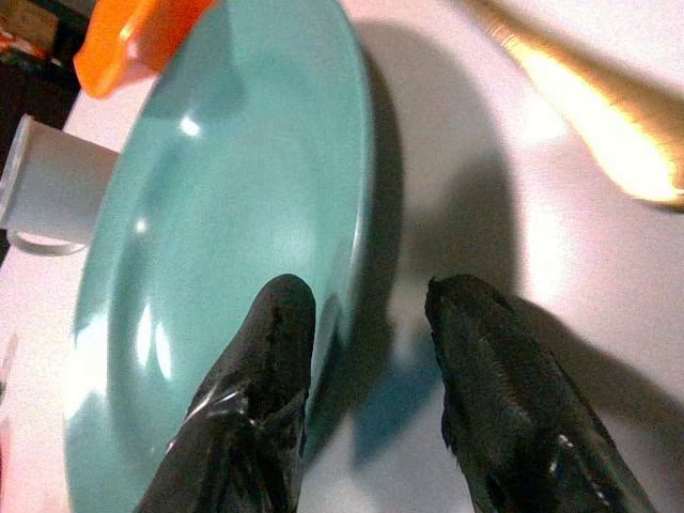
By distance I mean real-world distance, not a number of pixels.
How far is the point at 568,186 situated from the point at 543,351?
37 millimetres

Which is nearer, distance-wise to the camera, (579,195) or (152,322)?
(579,195)

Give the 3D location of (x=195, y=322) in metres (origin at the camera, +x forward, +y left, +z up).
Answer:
(0.187, 0.064, -0.030)

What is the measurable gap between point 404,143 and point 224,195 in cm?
9.0

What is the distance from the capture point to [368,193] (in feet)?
0.308

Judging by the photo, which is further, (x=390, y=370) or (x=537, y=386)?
(x=390, y=370)

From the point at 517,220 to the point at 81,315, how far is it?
0.224 m

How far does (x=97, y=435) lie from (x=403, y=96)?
190mm

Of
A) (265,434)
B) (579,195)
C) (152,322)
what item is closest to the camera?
(265,434)

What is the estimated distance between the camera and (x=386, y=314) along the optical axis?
0.112 metres

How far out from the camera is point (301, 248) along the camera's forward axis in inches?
5.37

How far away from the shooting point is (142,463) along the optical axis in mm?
179

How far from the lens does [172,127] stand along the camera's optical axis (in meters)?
0.219

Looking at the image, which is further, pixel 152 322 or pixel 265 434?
pixel 152 322

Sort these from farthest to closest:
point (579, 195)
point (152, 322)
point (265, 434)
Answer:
point (152, 322) → point (579, 195) → point (265, 434)

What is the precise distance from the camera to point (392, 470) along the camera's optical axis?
99mm

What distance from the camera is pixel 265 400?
6.5 cm

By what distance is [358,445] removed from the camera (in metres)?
0.107

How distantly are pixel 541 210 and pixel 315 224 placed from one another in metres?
0.064

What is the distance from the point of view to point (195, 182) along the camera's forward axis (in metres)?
0.210

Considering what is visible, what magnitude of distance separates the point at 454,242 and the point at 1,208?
27.2cm

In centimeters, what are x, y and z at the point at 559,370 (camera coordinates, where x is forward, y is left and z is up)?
(6.7, -3.4, -1.8)

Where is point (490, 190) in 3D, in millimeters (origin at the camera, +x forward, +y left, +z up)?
(101, -34, 15)
